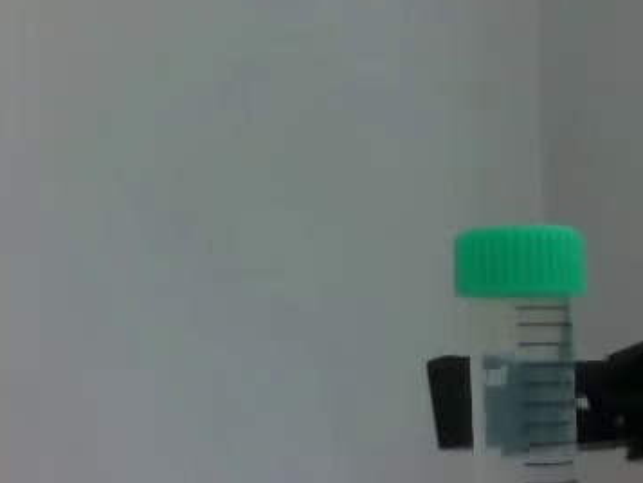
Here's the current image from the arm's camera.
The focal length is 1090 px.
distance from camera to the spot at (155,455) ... 48.2 centimetres
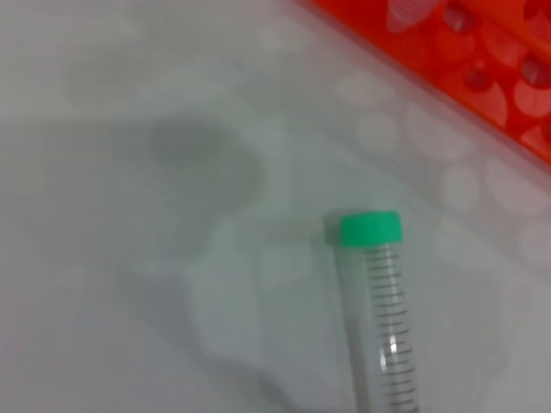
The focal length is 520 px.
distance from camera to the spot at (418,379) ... 19.4 centimetres
